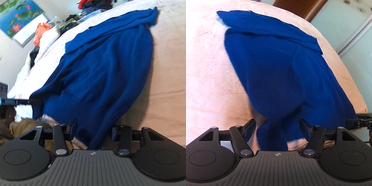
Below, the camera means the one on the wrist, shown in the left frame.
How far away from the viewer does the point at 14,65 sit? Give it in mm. 1820 mm
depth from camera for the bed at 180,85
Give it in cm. 11.9 cm
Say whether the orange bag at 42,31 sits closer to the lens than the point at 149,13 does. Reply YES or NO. NO
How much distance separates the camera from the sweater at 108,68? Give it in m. 0.217 m
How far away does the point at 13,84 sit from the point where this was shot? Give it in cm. 184.6 cm
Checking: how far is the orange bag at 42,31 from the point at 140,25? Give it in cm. 141.4 cm
